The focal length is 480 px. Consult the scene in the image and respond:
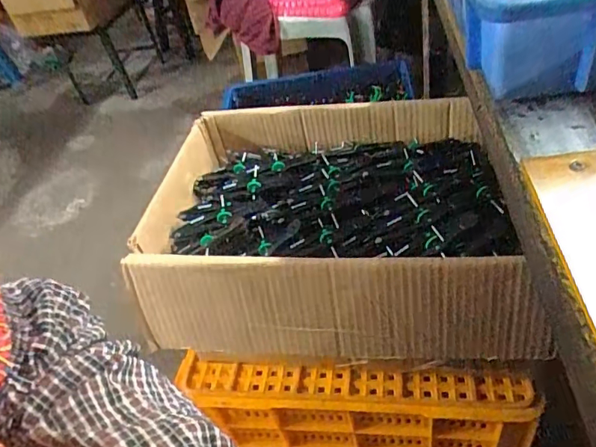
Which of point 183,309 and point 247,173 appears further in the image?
point 247,173

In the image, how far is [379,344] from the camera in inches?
19.48

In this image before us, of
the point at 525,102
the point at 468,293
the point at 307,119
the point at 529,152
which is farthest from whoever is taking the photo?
the point at 307,119

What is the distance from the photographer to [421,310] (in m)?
0.461

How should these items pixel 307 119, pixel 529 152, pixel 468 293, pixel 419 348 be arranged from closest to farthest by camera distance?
pixel 529 152, pixel 468 293, pixel 419 348, pixel 307 119

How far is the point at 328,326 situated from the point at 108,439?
28.6 cm

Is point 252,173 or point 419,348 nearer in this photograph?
point 419,348

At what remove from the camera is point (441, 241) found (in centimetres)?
47.8

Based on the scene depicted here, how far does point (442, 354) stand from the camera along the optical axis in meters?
0.483

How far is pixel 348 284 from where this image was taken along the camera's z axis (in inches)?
18.28

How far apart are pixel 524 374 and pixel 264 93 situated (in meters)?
1.038

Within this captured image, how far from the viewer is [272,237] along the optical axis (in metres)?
0.544

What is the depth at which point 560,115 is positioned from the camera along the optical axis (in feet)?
1.057

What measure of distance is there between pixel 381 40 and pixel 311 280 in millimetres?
871

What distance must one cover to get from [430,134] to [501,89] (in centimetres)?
32.3

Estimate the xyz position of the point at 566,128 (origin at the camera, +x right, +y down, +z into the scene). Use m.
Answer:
(0.181, -0.064, 0.312)

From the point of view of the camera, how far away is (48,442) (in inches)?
9.95

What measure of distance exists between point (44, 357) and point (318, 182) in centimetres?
37.1

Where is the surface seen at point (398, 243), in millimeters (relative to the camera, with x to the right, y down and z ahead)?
(104, 20, 489)

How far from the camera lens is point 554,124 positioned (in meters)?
0.316

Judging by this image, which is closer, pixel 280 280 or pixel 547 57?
pixel 547 57

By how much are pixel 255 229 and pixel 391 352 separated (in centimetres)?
20.8

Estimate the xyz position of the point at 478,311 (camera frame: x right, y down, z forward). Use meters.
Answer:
(0.172, 0.084, 0.446)
